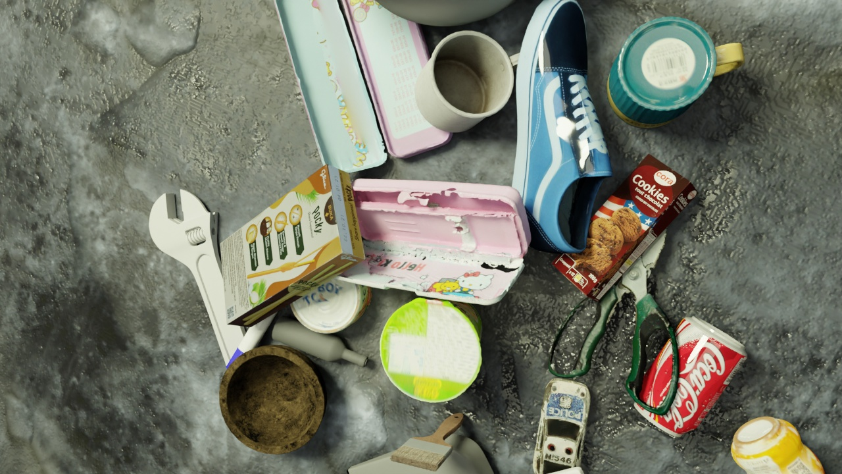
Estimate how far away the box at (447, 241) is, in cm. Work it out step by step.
Endpoints: (357, 217), (529, 242)
Real size: about 16.9 cm
Apparent size = sqrt((529 - 357)^2 + (242 - 217)^2) = 174 px
Focal length: about 600 px
Depth = focal length * real size / apparent size = 600 * 16.9 / 174 = 58.3 cm
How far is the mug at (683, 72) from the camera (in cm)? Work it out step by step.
Endpoints: (613, 110), (707, 32)
Real size: about 11.0 cm
Apparent size = sqrt((707 - 613)^2 + (110 - 32)^2) = 122 px
Depth = focal length * real size / apparent size = 600 * 11.0 / 122 = 54.1 cm
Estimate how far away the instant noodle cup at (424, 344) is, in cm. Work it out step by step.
Endpoints: (430, 299), (430, 402)
Real size: about 10.5 cm
Apparent size = 402 - 299 = 103 px
Depth = focal length * real size / apparent size = 600 * 10.5 / 103 = 61.2 cm
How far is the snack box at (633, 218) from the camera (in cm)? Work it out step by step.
Endpoints: (676, 171), (573, 284)
Real size: about 15.0 cm
Apparent size = sqrt((676 - 573)^2 + (284 - 171)^2) = 153 px
Depth = focal length * real size / apparent size = 600 * 15.0 / 153 = 58.8 cm
